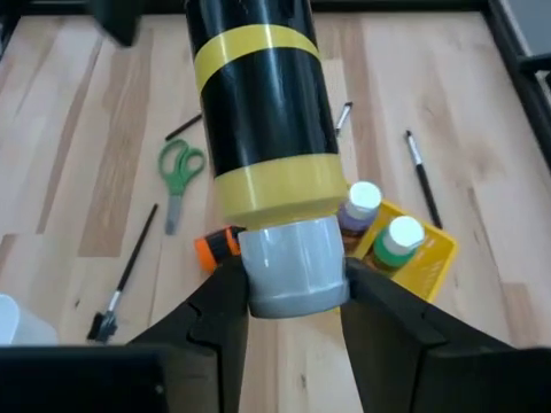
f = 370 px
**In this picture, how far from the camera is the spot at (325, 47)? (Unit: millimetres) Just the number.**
544

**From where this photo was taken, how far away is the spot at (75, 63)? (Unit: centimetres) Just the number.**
51.9

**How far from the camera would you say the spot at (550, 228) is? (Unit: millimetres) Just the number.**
416

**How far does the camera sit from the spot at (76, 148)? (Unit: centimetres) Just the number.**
45.0

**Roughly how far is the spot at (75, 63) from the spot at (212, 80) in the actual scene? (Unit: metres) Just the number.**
0.538

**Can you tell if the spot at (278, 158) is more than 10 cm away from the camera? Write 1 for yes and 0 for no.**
0

